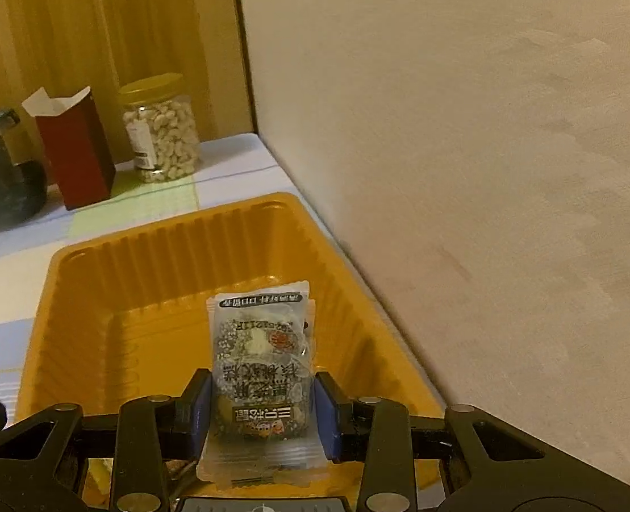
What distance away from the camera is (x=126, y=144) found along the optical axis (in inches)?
24.11

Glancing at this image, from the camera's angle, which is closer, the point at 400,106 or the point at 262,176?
the point at 400,106

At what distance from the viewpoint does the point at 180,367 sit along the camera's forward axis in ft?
0.957

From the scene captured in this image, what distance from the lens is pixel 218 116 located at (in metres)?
0.657

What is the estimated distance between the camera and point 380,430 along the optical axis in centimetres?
8.1

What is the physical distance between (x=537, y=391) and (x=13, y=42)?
0.734 metres

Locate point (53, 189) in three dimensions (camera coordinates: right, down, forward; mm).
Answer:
(-413, -113, 583)

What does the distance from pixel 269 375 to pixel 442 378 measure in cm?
16.3

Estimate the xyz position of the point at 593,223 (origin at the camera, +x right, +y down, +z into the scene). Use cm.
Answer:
(9.9, -1.3, 12.7)

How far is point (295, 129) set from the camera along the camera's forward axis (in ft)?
1.564

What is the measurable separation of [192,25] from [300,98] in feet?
0.939

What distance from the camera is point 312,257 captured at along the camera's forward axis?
295 millimetres

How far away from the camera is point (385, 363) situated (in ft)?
0.684

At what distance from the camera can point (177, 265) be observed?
1.126 ft

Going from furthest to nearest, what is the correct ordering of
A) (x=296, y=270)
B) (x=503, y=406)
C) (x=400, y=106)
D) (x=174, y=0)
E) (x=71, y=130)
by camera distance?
(x=174, y=0) → (x=71, y=130) → (x=296, y=270) → (x=400, y=106) → (x=503, y=406)

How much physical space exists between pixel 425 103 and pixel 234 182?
1.188 ft

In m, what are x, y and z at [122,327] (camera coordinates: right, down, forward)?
(-0.158, 0.059, 0.325)

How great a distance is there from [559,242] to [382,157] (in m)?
0.158

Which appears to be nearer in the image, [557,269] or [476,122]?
[557,269]

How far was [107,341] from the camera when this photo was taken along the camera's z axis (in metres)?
0.309

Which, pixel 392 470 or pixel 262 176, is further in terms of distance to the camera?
pixel 262 176

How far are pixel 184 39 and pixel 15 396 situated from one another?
54.2cm

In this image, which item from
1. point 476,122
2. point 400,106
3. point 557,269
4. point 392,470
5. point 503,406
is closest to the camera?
point 392,470
